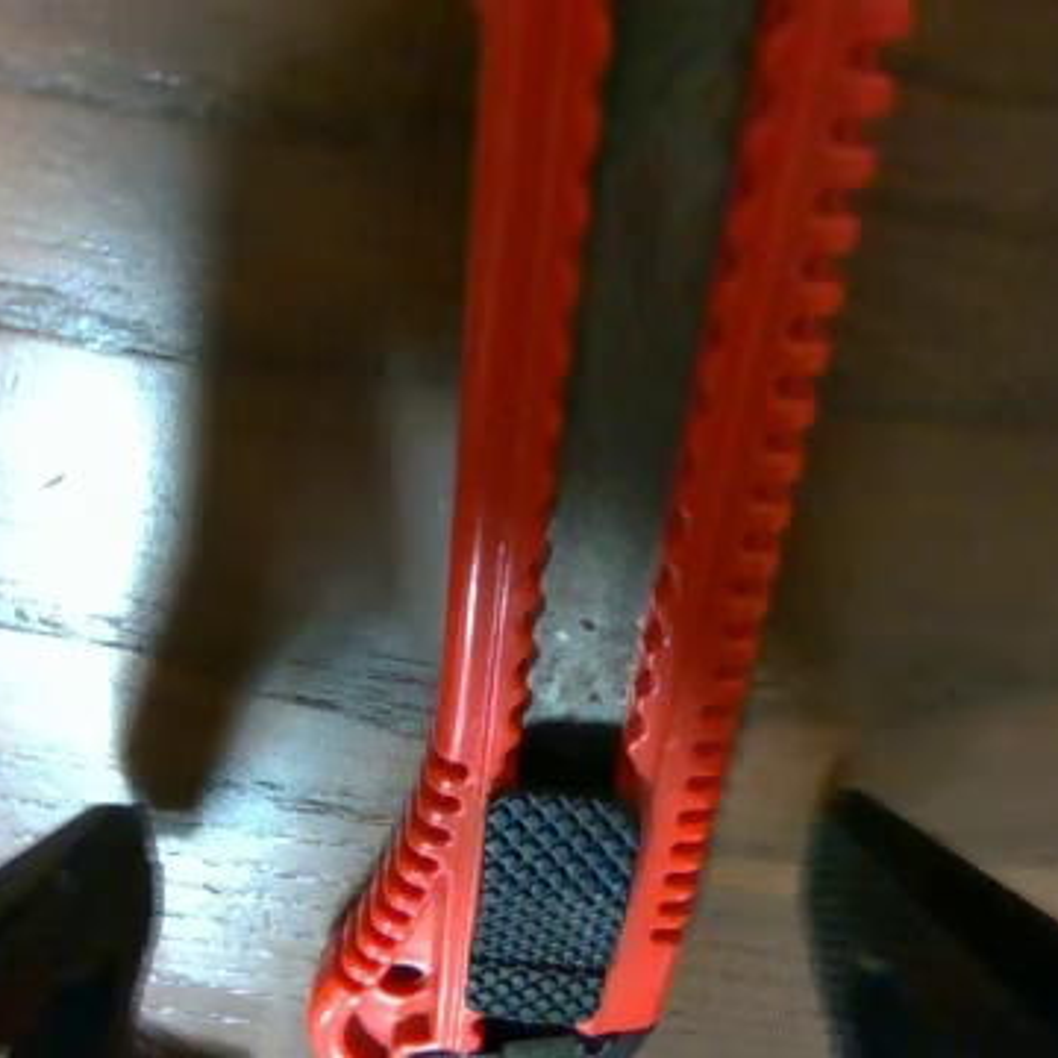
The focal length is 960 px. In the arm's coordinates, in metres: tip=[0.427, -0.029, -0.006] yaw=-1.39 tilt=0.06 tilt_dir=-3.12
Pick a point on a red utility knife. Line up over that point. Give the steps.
Red utility knife: at (506, 941)
Going straight down, the gripper lands at: (474, 875)
Error right in the image ≈ 0.004 m
Error up in the image ≈ -0.003 m
Image right, in the arm's axes = (cos(yaw), sin(yaw)) = (cos(-1.39), sin(-1.39)) = (0.180, -0.984)
Image up, in the arm's axes = (-sin(yaw), cos(yaw)) = (0.984, 0.180)
Move = error right · image right + error up · image up = 0.004 · (0.180, -0.984) + (-0.003) · (0.984, 0.180) = (-0.002, -0.004) m
Goal = tip + move = (0.427, -0.029) + (-0.002, -0.004) = (0.425, -0.033) m
Distance to move = √((-0.002)² + (-0.004)²) = 0.004 m
Lined up already (within 0.02 m)? 0.004 < 0.02, so yes
